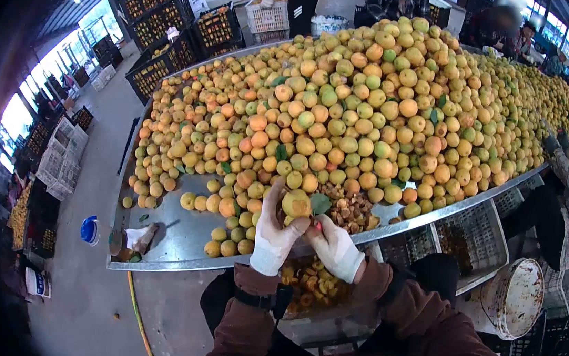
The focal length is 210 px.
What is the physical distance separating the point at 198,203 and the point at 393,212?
1.748ft

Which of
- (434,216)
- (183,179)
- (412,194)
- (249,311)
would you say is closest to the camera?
(249,311)

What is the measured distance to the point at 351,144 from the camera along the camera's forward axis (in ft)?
1.645

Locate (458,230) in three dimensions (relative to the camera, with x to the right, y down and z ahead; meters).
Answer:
(0.864, 0.264, 0.769)

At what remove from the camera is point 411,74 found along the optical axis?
1.416 ft

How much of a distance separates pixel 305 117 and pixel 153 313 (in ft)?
3.991

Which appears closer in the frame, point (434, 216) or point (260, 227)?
point (260, 227)

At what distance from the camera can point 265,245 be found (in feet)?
1.073

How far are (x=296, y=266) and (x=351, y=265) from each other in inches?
21.31

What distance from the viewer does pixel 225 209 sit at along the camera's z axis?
53.4cm

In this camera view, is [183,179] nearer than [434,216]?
No

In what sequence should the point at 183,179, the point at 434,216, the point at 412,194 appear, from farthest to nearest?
the point at 183,179, the point at 412,194, the point at 434,216

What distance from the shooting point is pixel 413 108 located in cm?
46.0

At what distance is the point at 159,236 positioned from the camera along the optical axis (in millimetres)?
577

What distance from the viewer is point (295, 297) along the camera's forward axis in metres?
0.679

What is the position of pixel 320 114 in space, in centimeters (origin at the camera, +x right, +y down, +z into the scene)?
(9.2, -16.7, 53.3)

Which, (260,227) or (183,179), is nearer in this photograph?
(260,227)

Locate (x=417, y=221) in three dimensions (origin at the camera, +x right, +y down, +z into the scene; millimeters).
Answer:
(313, 104, 424)

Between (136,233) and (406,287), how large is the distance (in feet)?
2.377

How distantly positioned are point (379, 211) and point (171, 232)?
611 millimetres

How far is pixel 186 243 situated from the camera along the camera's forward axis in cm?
55.3

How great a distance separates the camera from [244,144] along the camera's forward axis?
23.32 inches

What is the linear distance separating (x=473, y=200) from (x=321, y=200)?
44.8cm
